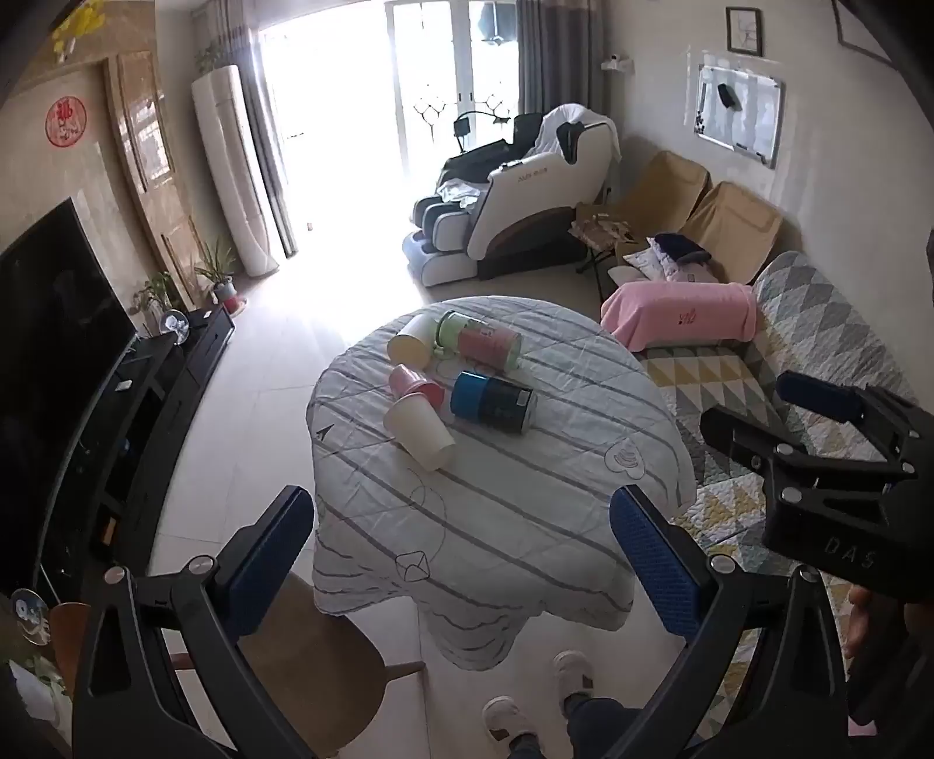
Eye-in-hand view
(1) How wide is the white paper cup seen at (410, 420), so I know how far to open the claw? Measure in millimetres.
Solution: It's about 59 mm across.
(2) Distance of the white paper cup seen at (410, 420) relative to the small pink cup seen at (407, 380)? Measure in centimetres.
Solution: About 7.6 cm apart.
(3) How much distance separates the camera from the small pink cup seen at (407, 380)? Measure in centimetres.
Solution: The small pink cup seen at (407, 380) sits about 50.8 cm away.
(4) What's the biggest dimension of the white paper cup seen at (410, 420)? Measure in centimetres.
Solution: Approximately 10.2 cm.
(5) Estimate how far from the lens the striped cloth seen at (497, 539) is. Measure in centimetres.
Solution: Depth: 39.6 cm.
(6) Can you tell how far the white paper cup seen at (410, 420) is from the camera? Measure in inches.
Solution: About 17.8 in.
